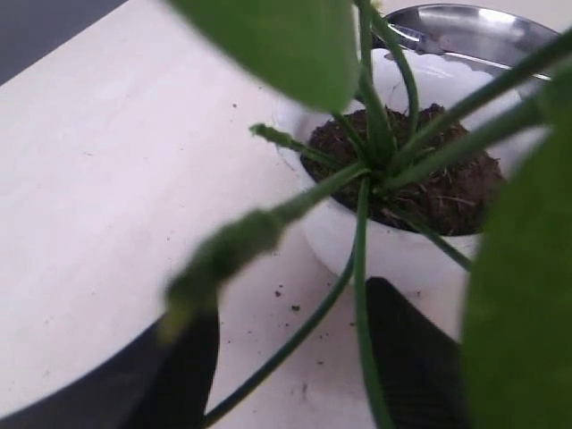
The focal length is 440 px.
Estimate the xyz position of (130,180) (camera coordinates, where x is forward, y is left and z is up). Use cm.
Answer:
(27.4, 9.5, 0.9)

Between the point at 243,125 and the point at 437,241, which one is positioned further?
the point at 243,125

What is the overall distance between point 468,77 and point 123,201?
0.203 meters

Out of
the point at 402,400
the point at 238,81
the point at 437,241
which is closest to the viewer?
the point at 402,400

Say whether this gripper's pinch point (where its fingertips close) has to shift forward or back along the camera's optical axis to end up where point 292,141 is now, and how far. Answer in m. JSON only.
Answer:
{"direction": "forward", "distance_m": 0.069}

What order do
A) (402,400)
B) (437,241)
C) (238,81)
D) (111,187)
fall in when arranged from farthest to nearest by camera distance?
(238,81) → (111,187) → (437,241) → (402,400)

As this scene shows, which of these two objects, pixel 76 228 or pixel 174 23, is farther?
pixel 174 23

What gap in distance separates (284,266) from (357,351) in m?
0.058

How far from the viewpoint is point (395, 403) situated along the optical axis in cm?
9.2

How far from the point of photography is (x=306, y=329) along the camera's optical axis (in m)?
0.214

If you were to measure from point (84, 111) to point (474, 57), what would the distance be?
1.010 feet

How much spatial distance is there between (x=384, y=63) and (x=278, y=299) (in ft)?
0.443

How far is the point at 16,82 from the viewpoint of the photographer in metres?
0.329

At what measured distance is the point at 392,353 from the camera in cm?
9.2

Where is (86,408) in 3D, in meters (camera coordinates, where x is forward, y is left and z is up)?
(0.063, 0.028, -0.030)

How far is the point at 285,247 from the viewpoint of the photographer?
24.9cm

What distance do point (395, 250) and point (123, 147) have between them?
20.1cm

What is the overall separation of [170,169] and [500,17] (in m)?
0.331

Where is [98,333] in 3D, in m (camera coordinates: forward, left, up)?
(0.208, 0.087, -0.065)

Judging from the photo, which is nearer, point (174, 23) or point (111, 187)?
point (111, 187)

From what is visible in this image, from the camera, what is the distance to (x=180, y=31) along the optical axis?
0.395 metres

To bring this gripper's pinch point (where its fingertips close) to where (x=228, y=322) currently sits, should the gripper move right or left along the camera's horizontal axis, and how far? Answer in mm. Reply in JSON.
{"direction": "left", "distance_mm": 29}

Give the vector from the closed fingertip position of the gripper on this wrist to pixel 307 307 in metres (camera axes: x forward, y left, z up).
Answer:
(0.106, -0.010, -0.026)

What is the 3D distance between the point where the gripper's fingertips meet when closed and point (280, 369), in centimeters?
9.8

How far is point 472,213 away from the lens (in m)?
0.192

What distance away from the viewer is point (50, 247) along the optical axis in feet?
0.779

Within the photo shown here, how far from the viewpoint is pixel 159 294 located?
224mm
